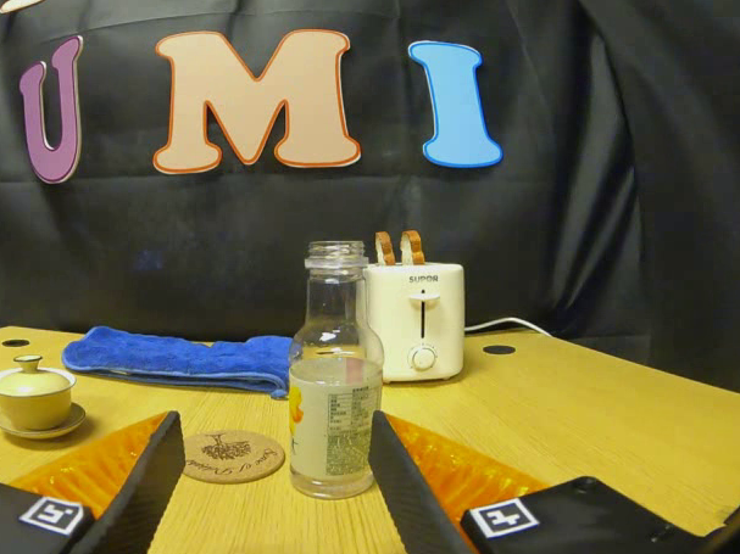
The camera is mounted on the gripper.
**Question:** Quick one: the spot at (511, 33) or the spot at (327, 515), which is farther out from the camera?
[a] the spot at (511, 33)
[b] the spot at (327, 515)
**Answer:** a

**Question:** Quick one: the spot at (263, 530) or the spot at (349, 37), which is farther out from the camera?
[a] the spot at (263, 530)
[b] the spot at (349, 37)
**Answer:** b

**Question:** Estimate how far the spot at (26, 229) lies from the spot at (291, 281) in the physical scene.
[a] 38.5 cm
[b] 55.2 cm
[c] 18.7 cm
[d] 26.8 cm
**Answer:** b

